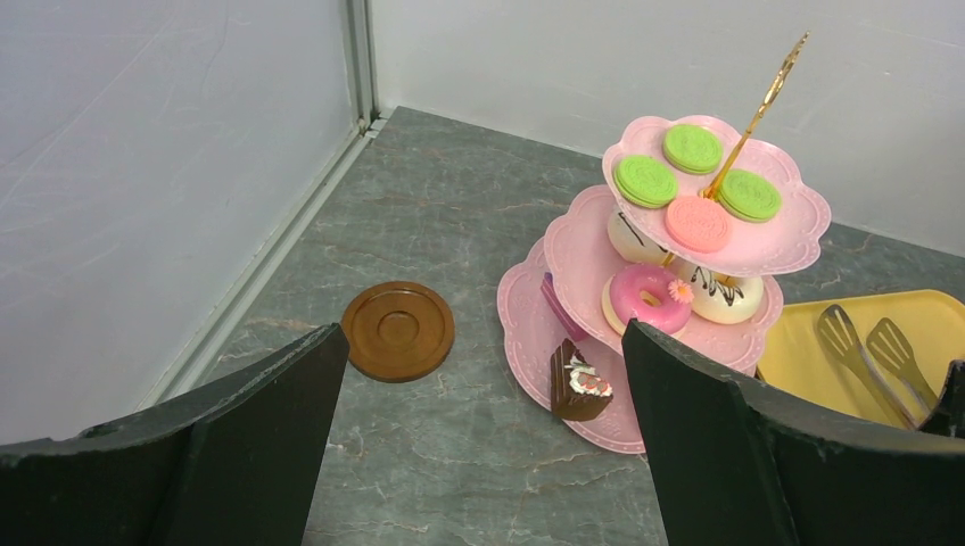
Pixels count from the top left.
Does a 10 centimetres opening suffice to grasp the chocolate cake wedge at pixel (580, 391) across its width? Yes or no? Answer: Yes
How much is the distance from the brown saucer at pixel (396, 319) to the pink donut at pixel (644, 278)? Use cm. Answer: ~24.0 centimetres
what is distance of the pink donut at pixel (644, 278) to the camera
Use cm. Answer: ~38.7 centimetres
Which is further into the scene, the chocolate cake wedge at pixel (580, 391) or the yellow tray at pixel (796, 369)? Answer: The yellow tray
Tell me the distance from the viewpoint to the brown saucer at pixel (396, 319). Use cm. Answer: ~48.8 centimetres
